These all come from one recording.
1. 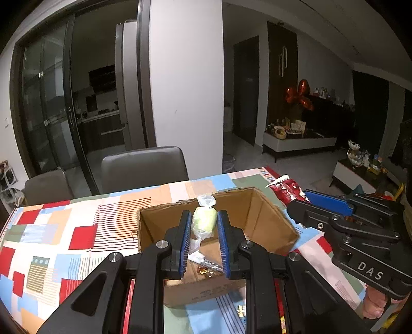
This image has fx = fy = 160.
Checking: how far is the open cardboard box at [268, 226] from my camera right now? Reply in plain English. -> Somewhere near 27.9 cm.
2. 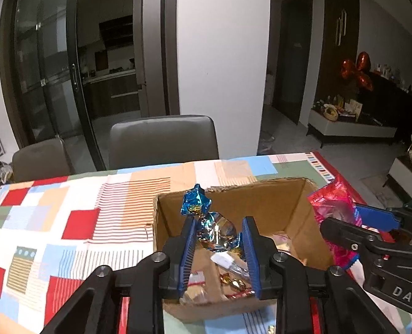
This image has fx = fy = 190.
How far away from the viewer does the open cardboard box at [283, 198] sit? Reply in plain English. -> 28.4 cm from the camera.
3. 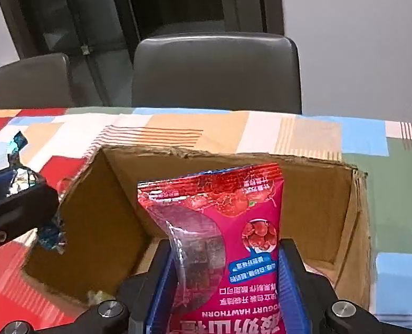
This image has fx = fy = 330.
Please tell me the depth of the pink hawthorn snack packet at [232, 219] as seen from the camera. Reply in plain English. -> It's 11.5 cm away.
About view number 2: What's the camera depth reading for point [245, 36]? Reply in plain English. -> 97.8 cm, roughly.
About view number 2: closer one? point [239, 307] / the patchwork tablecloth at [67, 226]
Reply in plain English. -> Point [239, 307] sits closer.
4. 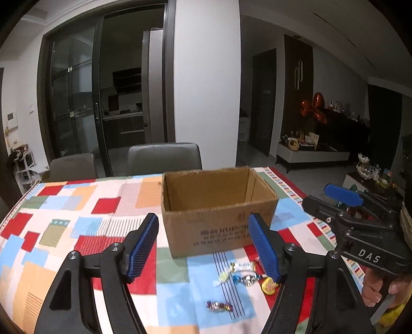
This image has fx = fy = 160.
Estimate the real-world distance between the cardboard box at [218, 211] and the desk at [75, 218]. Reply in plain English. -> I'd say 49.6 cm.
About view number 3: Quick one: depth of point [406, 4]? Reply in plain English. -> 91.5 cm, roughly.
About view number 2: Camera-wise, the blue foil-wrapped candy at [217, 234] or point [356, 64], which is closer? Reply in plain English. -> The blue foil-wrapped candy at [217, 234] is the nearer one.
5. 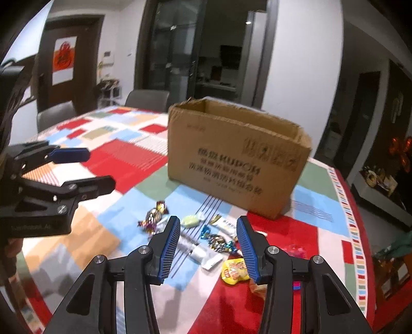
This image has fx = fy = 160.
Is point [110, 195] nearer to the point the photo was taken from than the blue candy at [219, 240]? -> Nope.
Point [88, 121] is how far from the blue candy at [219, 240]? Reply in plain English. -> Best guess: 84.6 cm.
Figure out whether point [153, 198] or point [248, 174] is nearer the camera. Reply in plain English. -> Point [248, 174], it seems.
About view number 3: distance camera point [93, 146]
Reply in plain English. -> Close to 58.0 cm.
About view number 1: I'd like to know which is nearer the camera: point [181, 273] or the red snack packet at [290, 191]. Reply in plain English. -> I'd say point [181, 273].
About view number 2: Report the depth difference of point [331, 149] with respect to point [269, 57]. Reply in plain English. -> -84.0 cm.
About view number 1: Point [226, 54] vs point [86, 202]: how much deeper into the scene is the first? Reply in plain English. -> 220.0 cm, approximately.
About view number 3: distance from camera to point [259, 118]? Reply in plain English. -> Estimated at 54.9 cm.
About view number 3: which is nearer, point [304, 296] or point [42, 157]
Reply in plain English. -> It looks like point [304, 296] is nearer.
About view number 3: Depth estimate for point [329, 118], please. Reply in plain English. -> It's 51.6 cm away.
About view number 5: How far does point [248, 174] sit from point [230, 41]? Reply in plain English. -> roughly 373.4 cm
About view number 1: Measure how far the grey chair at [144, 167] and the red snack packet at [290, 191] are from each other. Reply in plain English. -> About 57.6 cm.
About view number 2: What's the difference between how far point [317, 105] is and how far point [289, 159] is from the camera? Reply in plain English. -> About 145.5 cm further away.
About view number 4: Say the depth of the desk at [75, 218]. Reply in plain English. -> The desk at [75, 218] sits about 39.2 cm away.
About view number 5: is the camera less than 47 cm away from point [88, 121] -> Nope.
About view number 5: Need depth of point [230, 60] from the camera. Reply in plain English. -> Its depth is about 281.4 cm.
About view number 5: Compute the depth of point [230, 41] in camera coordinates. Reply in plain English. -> That's 248.6 cm.
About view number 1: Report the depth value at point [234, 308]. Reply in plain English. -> Maybe 21.9 cm.
